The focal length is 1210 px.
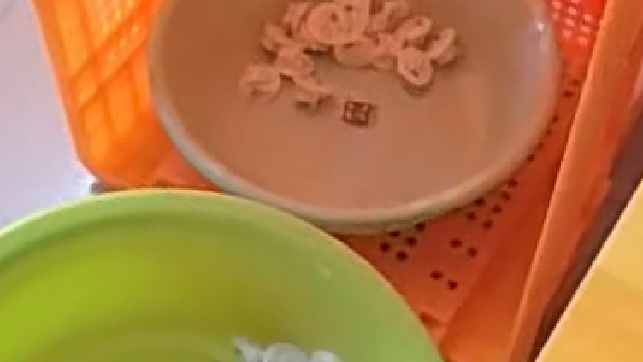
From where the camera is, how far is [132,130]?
0.990m

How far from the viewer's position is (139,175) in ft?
3.318

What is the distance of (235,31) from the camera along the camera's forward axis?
981 mm

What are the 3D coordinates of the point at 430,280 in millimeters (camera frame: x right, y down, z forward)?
(81, 74, 904)

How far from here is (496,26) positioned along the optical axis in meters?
0.951

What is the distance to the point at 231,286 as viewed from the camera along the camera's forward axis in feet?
2.698

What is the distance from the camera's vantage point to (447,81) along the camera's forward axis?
3.298ft

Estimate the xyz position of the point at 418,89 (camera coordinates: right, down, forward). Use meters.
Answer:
(0.080, -0.076, 1.000)

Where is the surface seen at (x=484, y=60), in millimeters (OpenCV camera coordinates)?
(133, -98, 980)

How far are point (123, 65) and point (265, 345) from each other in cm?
27.0

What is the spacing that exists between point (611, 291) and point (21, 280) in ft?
1.426

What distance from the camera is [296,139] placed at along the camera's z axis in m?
0.971

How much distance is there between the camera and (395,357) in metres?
0.761

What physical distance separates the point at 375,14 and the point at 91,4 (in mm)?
251

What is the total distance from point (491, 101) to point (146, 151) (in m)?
0.285

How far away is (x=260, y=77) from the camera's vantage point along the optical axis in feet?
3.261
